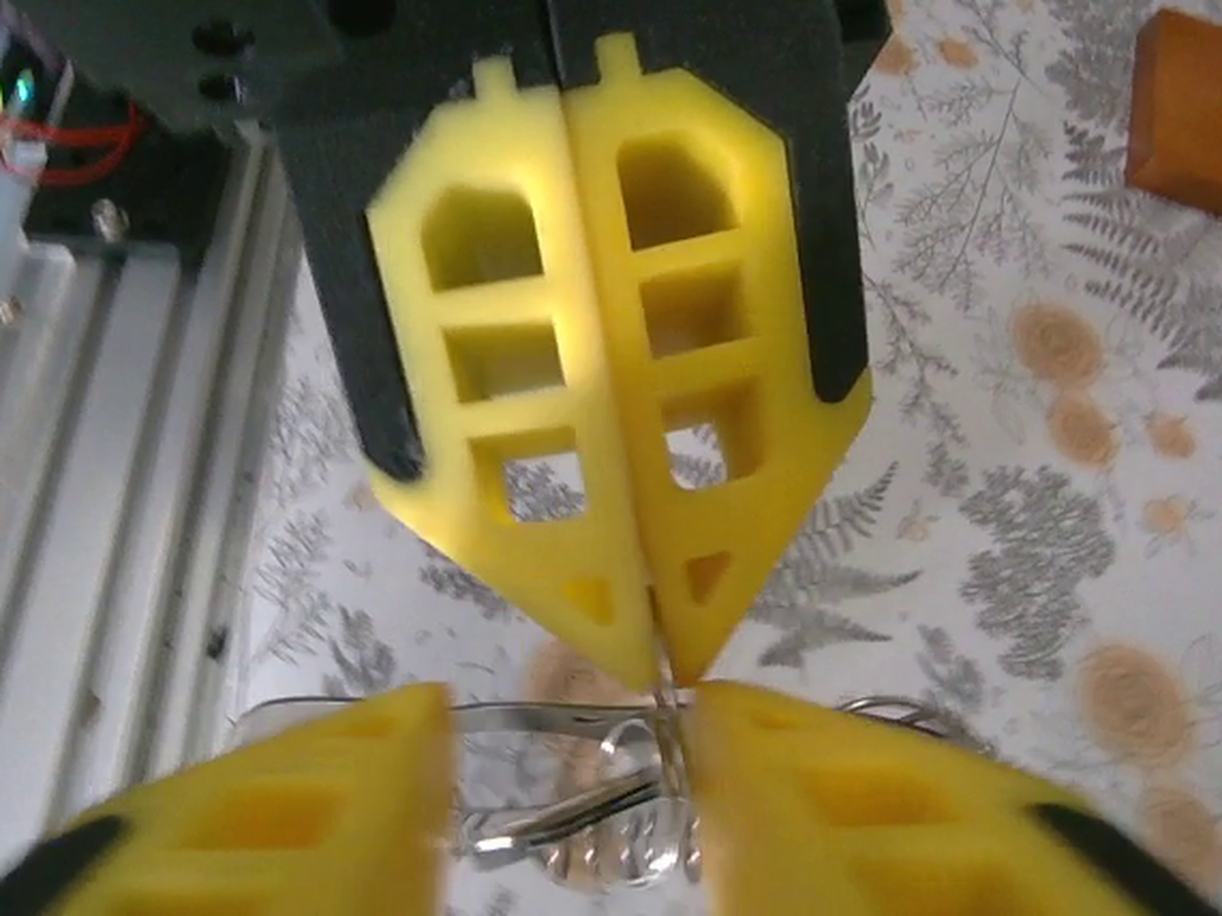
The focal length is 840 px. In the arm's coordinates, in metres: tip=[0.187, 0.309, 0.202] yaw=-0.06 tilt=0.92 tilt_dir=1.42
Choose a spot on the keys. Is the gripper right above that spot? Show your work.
Keys: at (581, 820)
Going straight down, the gripper lands at: (495, 790)
Gap right in the picture: about 0.026 m
Gap up in the picture: about -0.009 m
Picture right, in the arm's axes = (cos(yaw), sin(yaw)) = (cos(-0.06), sin(-0.06)) = (0.998, -0.060)
Picture up, in the arm's axes = (-sin(yaw), cos(yaw)) = (0.060, 0.998)
Move = gap right * picture right + gap up * picture up = 0.026 * (0.998, -0.060) + (-0.009) * (0.060, 0.998) = (0.025, -0.011) m
Target = tip + move = (0.187, 0.309) + (0.025, -0.011) = (0.212, 0.298) m
Distance to move = sqrt(0.025^2 + (-0.011)^2) = 0.027 m
Lined up (within 0.02 m)? 0.027 >= 0.02, so no
